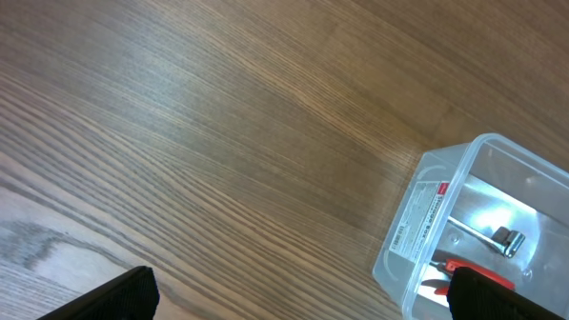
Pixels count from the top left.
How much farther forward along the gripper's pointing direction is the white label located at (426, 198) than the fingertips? 188 mm
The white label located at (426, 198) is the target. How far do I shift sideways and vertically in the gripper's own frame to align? 118 mm right and 83 mm down
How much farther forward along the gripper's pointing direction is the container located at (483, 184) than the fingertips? 262 mm
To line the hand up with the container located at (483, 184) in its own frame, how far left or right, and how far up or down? 219 mm right and 107 mm down
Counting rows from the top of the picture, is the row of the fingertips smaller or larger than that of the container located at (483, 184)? larger
